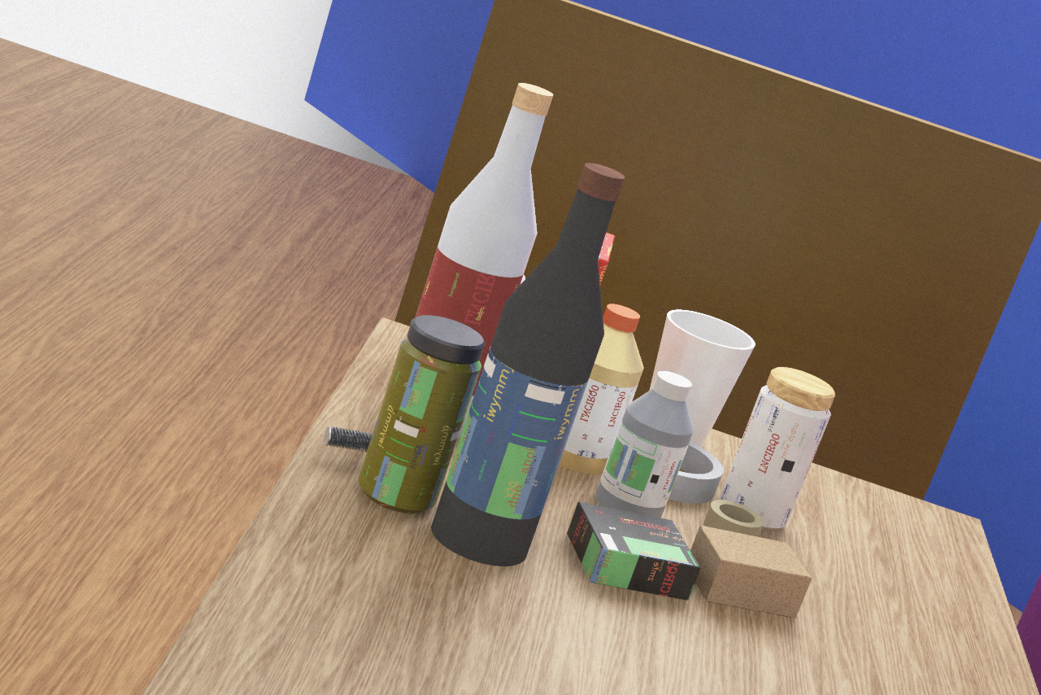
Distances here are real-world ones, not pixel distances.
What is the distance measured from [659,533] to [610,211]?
0.920 feet

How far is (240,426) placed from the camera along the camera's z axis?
12.649 feet

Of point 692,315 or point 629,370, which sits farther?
point 692,315

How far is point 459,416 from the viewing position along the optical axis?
4.581ft

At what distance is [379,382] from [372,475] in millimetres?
256

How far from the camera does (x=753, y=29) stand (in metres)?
5.00

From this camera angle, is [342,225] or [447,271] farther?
[342,225]

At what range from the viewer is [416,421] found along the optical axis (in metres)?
1.38

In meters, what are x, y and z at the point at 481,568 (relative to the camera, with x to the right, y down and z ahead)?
(-0.028, 0.162, 1.367)

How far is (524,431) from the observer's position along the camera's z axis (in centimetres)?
134.1

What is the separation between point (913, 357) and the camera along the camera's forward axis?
2.08 metres

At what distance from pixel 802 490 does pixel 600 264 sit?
312mm

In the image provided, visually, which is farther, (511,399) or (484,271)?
(484,271)

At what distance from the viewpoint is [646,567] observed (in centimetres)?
140.8

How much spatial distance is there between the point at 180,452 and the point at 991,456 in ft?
6.23

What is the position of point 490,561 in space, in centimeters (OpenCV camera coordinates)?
(-2.2, 15.8, 137.6)

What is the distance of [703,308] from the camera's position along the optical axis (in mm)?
2089
